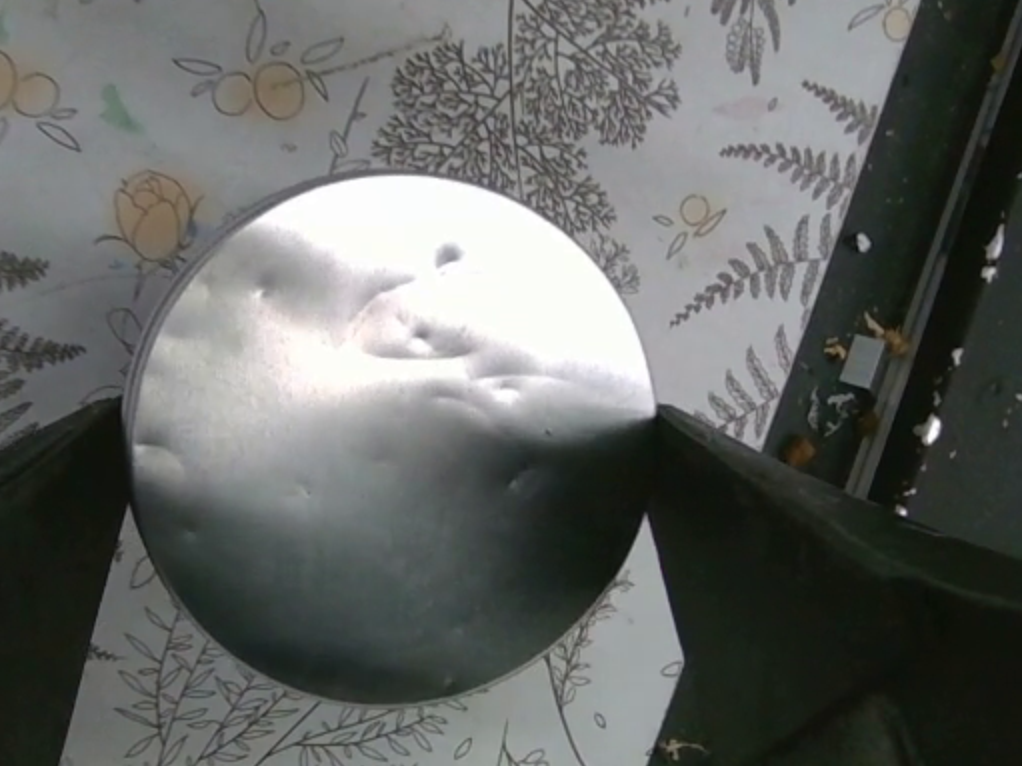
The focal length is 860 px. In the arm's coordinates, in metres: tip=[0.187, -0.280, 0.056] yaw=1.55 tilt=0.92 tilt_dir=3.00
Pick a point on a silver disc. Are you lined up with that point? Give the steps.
Silver disc: pixel (391, 401)
Going straight down, the gripper lands at: (379, 423)
Offset right in the image ≈ -0.002 m
Offset up in the image ≈ 0.005 m
Image right, in the arm's axes = (cos(yaw), sin(yaw)) = (cos(1.55), sin(1.55)) = (0.021, 1.000)
Image up, in the arm's axes = (-sin(yaw), cos(yaw)) = (-1.000, 0.021)
Move = offset right × image right + offset up × image up = -0.002 × (0.021, 1.000) + 0.005 × (-1.000, 0.021) = (-0.005, -0.002) m
Goal = tip + move = (0.187, -0.280) + (-0.005, -0.002) = (0.182, -0.282) m
Length of the move = √((-0.005)² + (-0.002)²) = 0.005 m
Lined up (within 0.02 m)? 0.005 < 0.02, so yes
